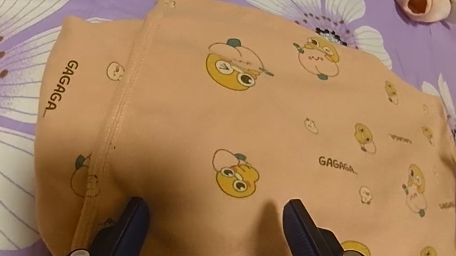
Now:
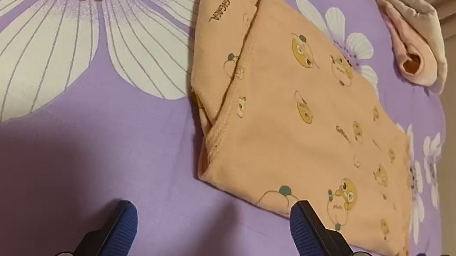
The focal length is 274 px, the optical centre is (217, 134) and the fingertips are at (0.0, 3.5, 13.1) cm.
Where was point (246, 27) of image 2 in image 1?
[114, 86]
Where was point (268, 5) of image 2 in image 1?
[158, 26]
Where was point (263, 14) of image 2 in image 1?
[144, 48]
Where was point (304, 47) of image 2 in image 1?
[238, 55]
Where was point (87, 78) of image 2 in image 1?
out of view
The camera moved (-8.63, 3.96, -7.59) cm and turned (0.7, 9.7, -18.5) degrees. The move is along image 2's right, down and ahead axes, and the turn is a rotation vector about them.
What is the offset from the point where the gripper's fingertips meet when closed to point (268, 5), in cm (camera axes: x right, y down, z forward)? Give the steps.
Match in image 1: (158, 26)
Lens distortion: significant, but it mostly cancels in the depth
Without the rotation = (158, 26) rotated by (-0.7, -9.7, 18.5) degrees = (148, 4)
Shift in x = 148 - 268 = -120 px
Pixels from centre = 148 - 217 = -69 px
Depth = (focal length · move right - pixels from centre · move ahead) / shift = (274 · (-8.63) - (-69) · (-7.59)) / (-120) = (-2364.62 - 523.71) / (-120) = -2888.33 / (-120) = 24.1 cm
Right of the camera ≈ 5.0 cm
Down from the camera ≈ -12.5 cm
From the fingertips = (right, down, depth) - fingertips = (5.0, -12.5, 24.1) - (0.0, 3.5, 13.1) = (5.0, -16.0, 11.0) cm
Would the fingertips close on that exact spot? no
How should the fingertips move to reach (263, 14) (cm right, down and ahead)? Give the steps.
Match in image 1: (144, 48)
Lens distortion: significant, but it mostly cancels in the depth
Without the rotation = (144, 48) rotated by (-0.7, -9.7, 18.5) degrees = (126, 20)
Shift in x = 126 - 263 = -137 px
Pixels from centre = 126 - 217 = -91 px
Depth = (focal length · move right - pixels from centre · move ahead) / shift = (274 · (-8.63) - (-91) · (-7.59)) / (-137) = (-2364.62 - 690.69) / (-137) = -3055.31 / (-137) = 22.3 cm
Right of the camera ≈ 4.1 cm
Down from the camera ≈ -10.6 cm
From the fingertips = (right, down, depth) - fingertips = (4.1, -10.6, 22.3) - (0.0, 3.5, 13.1) = (4.1, -14.1, 9.2) cm
Would the fingertips close on that exact spot? no
